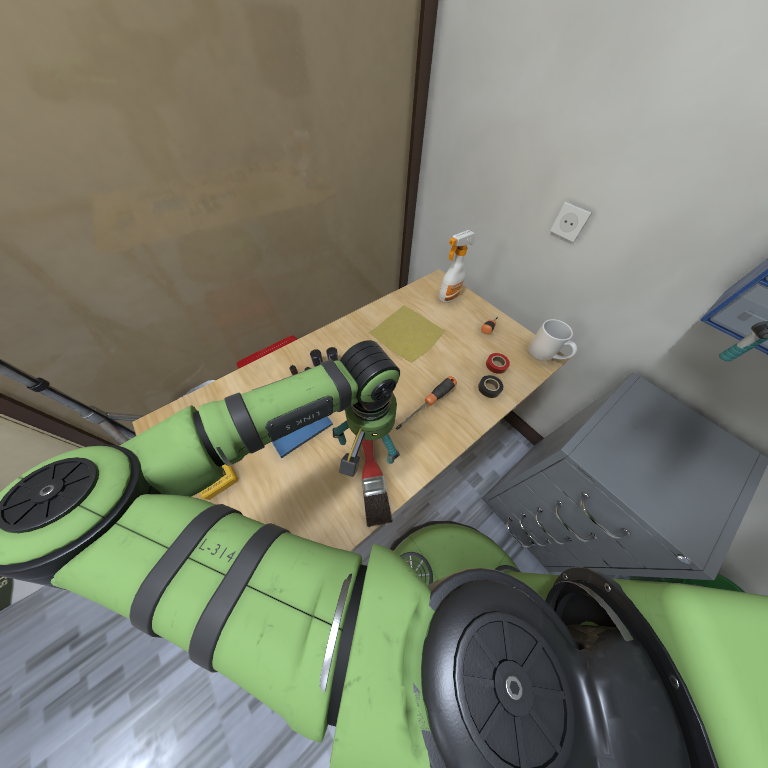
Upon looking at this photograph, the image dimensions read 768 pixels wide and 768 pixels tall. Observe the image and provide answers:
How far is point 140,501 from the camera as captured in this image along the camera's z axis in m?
0.196

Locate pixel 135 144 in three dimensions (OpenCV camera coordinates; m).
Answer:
(-0.606, -0.584, 0.658)

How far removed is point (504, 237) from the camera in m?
0.987

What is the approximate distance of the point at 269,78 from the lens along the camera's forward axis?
0.711 m

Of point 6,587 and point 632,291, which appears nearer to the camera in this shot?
point 632,291

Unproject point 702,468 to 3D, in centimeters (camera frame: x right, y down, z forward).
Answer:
(82.2, 21.8, 69.6)

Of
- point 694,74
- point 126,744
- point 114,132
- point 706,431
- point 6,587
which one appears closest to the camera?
point 694,74

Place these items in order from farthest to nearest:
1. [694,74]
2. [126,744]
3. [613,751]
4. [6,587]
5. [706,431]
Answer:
1. [6,587]
2. [126,744]
3. [706,431]
4. [694,74]
5. [613,751]

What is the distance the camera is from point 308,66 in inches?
29.03

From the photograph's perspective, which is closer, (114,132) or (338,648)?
(338,648)

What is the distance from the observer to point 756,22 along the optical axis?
0.457 m

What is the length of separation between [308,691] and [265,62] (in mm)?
1150

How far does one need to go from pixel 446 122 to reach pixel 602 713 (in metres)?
1.347

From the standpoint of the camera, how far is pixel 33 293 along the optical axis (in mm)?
734

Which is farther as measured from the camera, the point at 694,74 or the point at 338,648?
the point at 694,74

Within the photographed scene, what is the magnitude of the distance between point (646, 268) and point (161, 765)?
2025 mm

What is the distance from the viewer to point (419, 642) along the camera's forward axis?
0.146 meters

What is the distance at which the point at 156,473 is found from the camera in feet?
0.711

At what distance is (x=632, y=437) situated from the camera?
74.0 cm

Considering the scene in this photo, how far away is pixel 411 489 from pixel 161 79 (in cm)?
108.8

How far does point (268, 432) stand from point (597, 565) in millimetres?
1098

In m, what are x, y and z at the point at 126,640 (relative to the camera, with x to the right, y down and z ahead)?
(-0.930, 0.927, 0.975)

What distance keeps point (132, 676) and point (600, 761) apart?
150.7cm
